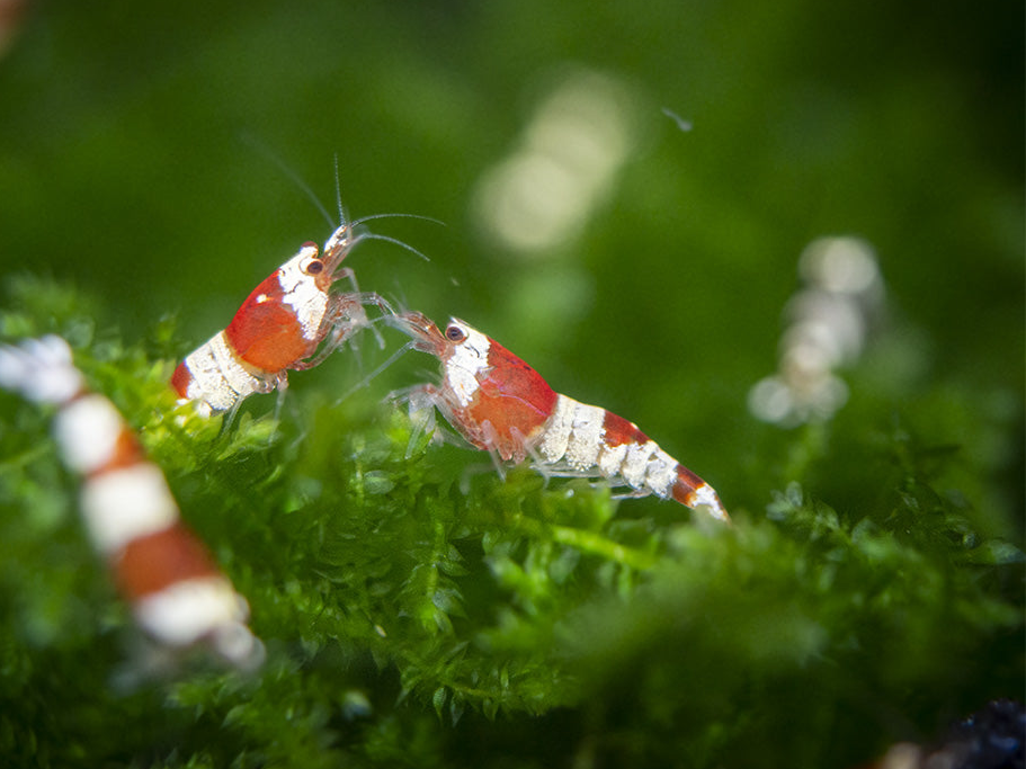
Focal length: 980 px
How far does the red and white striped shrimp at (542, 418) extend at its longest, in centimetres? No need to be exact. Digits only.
2
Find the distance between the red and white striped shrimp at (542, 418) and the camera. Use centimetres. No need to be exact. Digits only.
5
